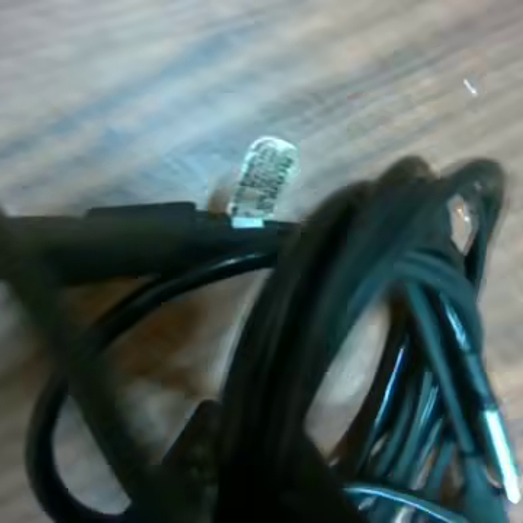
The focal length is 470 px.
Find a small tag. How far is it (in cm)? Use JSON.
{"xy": [272, 159], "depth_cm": 13.3}
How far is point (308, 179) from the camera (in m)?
0.135
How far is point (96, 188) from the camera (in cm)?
12.4
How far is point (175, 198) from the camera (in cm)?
12.8
